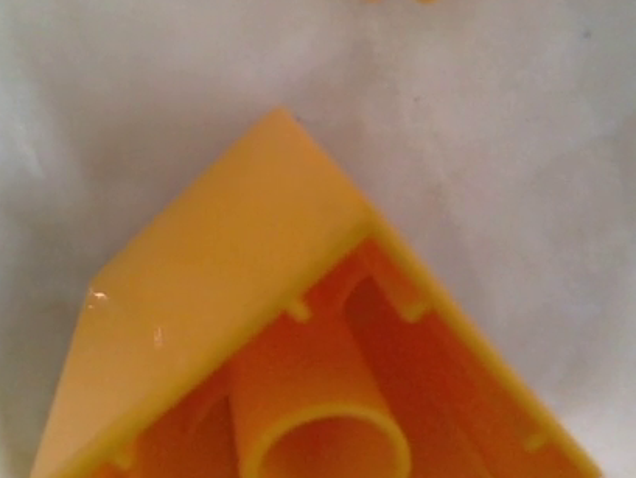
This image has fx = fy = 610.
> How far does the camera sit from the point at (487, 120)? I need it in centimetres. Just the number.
8.3
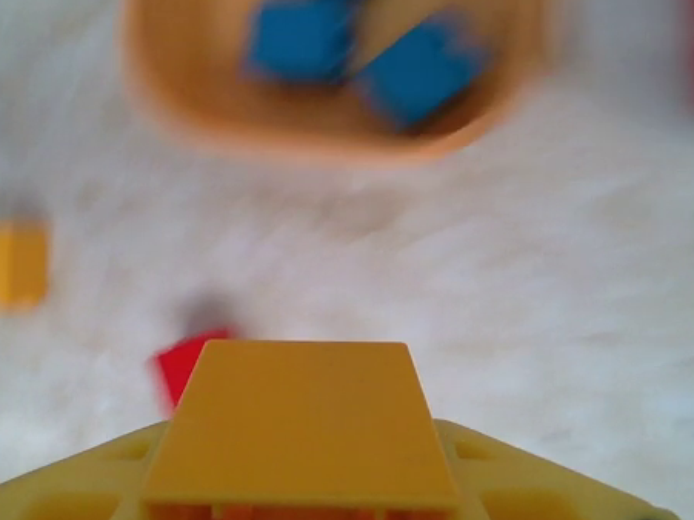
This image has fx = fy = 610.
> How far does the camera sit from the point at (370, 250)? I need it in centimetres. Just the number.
28.4
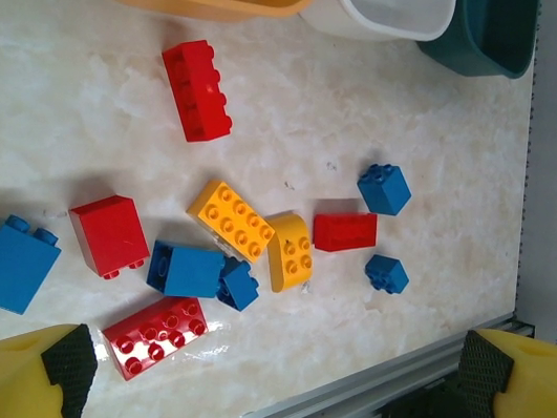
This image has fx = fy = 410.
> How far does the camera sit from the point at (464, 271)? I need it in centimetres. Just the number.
56.0
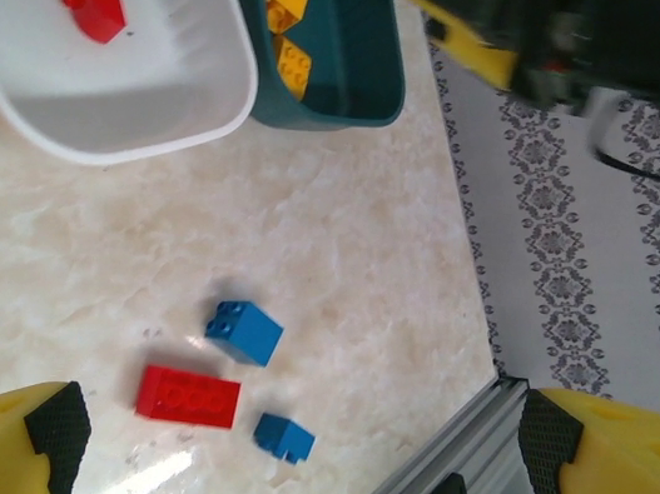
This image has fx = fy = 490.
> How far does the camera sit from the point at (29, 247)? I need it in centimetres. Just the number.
27.1
